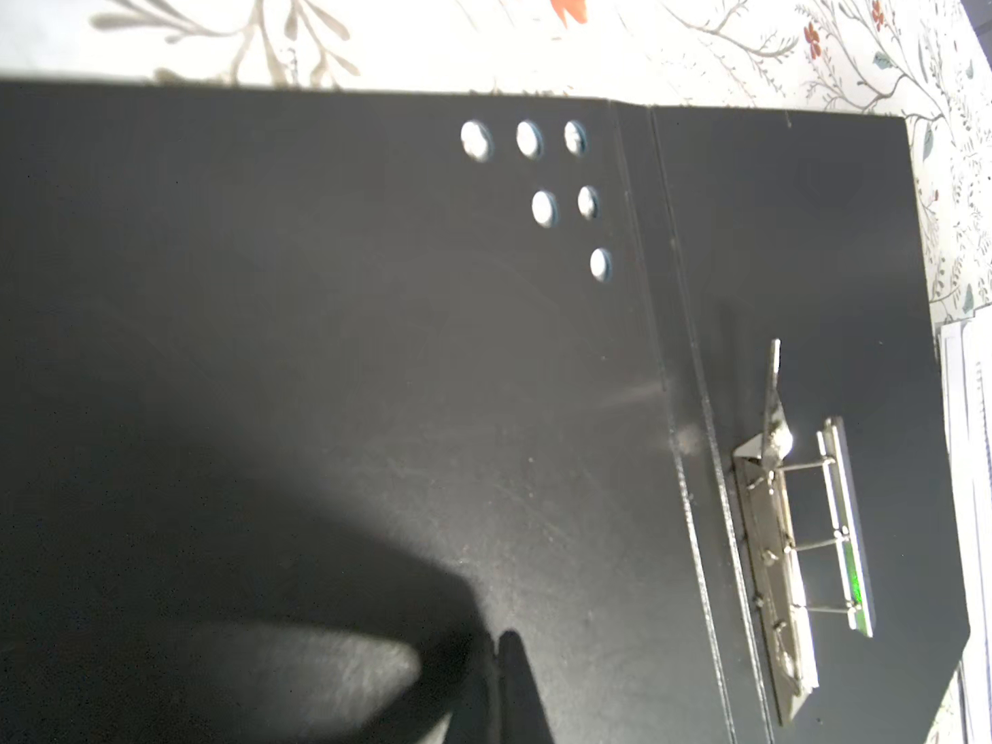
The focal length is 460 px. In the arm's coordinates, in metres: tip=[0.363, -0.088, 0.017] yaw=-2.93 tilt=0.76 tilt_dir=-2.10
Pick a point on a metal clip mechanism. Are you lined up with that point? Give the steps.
Metal clip mechanism: at (759, 458)
Where the gripper would land if it went straight down: (481, 655)
Gap right in the picture: about 0.103 m
Gap up in the picture: about 0.035 m
Picture right, in the arm's axes = (cos(yaw), sin(yaw)) = (cos(-2.93), sin(-2.93)) = (-0.978, -0.210)
Picture up, in the arm's axes = (-sin(yaw), cos(yaw)) = (0.210, -0.978)
Move = gap right * picture right + gap up * picture up = 0.103 * (-0.978, -0.210) + 0.035 * (0.210, -0.978) = (-0.093, -0.056) m
New position = tip + move = (0.363, -0.088) + (-0.093, -0.056) = (0.270, -0.144) m
Distance to move = sqrt((-0.093)^2 + (-0.056)^2) = 0.109 m
Lined up (within 0.02 m)? 0.109 >= 0.02, so no
